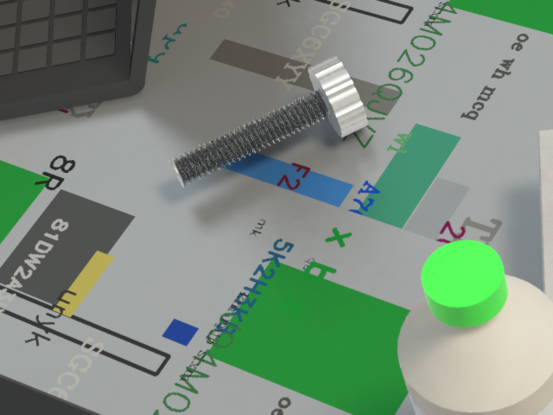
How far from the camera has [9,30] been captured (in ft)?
3.287

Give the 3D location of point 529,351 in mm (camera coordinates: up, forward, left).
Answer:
(-53, 678, -93)

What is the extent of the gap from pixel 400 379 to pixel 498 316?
0.505 feet

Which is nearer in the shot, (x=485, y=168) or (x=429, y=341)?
(x=429, y=341)

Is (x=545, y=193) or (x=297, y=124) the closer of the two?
(x=545, y=193)

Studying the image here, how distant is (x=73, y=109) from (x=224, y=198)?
113 millimetres

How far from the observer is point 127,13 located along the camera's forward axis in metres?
0.990

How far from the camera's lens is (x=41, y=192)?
0.940 meters

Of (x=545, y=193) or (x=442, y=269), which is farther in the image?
(x=545, y=193)

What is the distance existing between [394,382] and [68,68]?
27.2 centimetres

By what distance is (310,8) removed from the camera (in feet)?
3.205

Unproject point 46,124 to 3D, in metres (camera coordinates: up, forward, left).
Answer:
(0.044, 0.969, 0.122)

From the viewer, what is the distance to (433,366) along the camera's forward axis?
2.240 feet

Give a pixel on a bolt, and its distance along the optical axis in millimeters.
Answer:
[283,121], 897 millimeters

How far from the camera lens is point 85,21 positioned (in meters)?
0.994

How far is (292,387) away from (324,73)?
0.160m

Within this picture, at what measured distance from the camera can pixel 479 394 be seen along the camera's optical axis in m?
0.678

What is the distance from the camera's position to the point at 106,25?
986 mm
